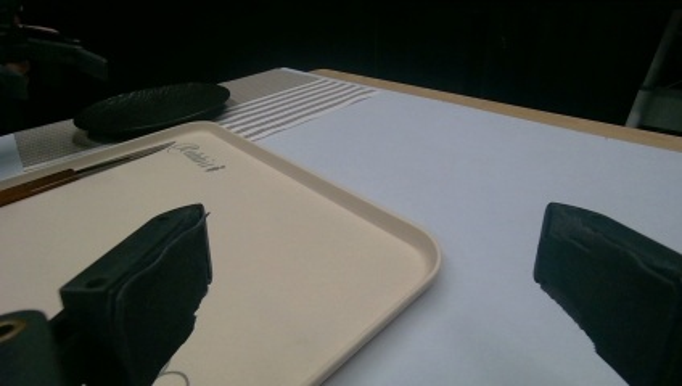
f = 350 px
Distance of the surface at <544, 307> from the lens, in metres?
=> 0.197
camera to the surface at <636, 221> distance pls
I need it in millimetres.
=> 259
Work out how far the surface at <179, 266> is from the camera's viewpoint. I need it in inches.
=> 2.7
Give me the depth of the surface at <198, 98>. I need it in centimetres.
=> 53.9
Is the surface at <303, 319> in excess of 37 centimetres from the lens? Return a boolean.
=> false
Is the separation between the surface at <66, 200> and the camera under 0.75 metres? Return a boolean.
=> true
